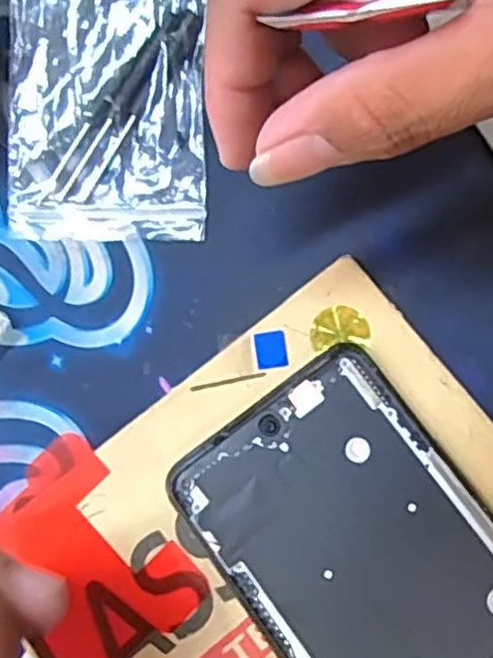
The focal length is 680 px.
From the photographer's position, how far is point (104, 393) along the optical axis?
23.1 centimetres

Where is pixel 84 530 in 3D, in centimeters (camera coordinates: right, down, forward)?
(-5.1, 6.4, 22.0)

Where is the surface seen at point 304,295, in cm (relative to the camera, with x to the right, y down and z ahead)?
(1.9, -1.1, 22.8)

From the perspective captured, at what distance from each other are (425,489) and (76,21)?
19.3 centimetres

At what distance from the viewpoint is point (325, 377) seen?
21.5 centimetres

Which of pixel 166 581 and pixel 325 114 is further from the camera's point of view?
pixel 166 581

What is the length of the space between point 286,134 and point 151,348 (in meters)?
0.10

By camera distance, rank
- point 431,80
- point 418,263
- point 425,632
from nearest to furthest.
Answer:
point 431,80 → point 425,632 → point 418,263

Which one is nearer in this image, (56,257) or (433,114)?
(433,114)

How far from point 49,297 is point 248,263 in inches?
2.76

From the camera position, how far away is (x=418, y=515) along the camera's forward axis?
20.9 centimetres

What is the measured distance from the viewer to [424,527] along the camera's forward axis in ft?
0.68

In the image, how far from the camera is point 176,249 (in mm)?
238

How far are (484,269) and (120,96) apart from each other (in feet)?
0.46

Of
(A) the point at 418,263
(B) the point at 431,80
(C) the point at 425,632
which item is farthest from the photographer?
(A) the point at 418,263

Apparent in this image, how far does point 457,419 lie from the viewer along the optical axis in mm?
220

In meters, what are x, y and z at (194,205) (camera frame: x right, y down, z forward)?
(-0.018, -0.043, 0.238)

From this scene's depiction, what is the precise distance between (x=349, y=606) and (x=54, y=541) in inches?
3.68

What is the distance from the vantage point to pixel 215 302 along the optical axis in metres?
0.23

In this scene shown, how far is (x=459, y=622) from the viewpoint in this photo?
0.20m

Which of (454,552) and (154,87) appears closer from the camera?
(454,552)

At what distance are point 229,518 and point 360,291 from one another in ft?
0.28

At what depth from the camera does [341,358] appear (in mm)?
215
